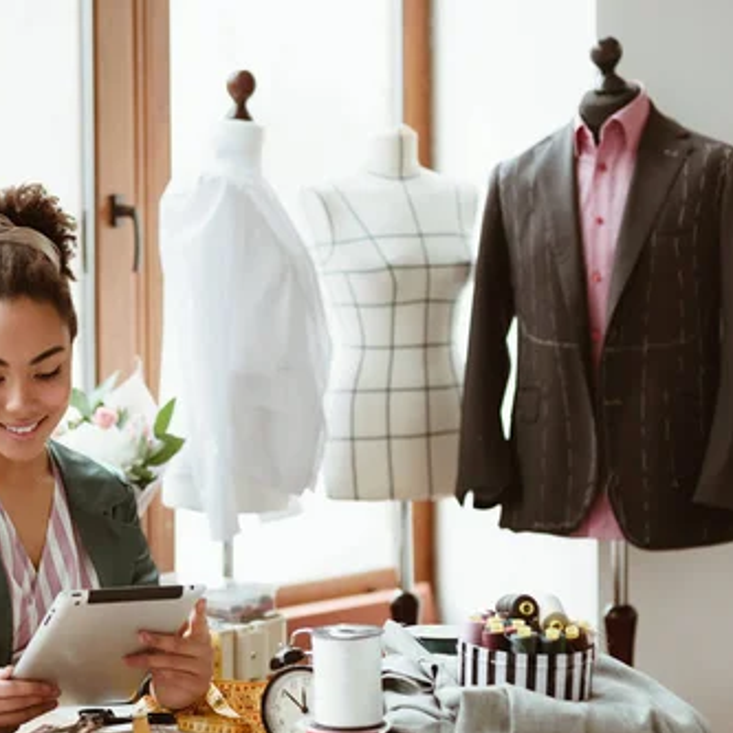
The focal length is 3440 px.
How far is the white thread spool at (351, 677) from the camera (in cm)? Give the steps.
Edges: (347, 624), (347, 729)
True size ≈ 11.7 cm
Size in the image = 729 − 624 = 105 px
Distance from the camera = focal length × true size ÷ size in the image = 3440 × 11.7 ÷ 105 = 383.3 cm
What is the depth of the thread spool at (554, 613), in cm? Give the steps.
Edges: (545, 593), (545, 630)
True size ≈ 4.3 cm
Size in the image = 630 − 593 = 37 px
Distance from the camera = focal length × true size ÷ size in the image = 3440 × 4.3 ÷ 37 = 399.8 cm
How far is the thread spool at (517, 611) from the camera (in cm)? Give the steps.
Edges: (495, 604), (540, 613)
True size ≈ 5.3 cm
Size in the image = √((540 − 495)² + (613 − 604)²) = 46 px
Distance from the camera = focal length × true size ÷ size in the image = 3440 × 5.3 ÷ 46 = 396.3 cm
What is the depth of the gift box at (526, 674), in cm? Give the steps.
Edges: (458, 667), (592, 674)
True size ≈ 15.4 cm
Size in the image = √((592 − 458)² + (674 − 667)²) = 134 px
Distance from the camera = focal length × true size ÷ size in the image = 3440 × 15.4 ÷ 134 = 395.3 cm
